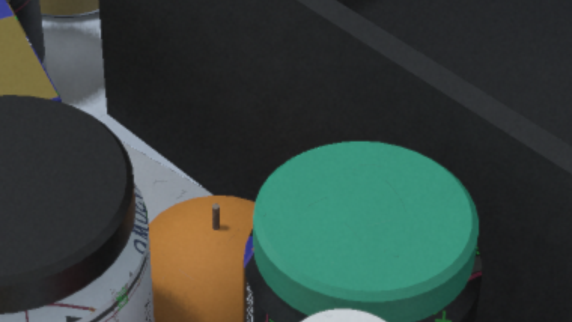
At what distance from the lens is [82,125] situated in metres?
0.464

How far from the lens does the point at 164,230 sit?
0.539 metres

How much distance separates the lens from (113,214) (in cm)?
43.8

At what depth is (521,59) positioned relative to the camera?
68.8 cm

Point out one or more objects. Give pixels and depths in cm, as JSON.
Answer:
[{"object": "jar", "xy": [15, 315], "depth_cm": 43.2}]
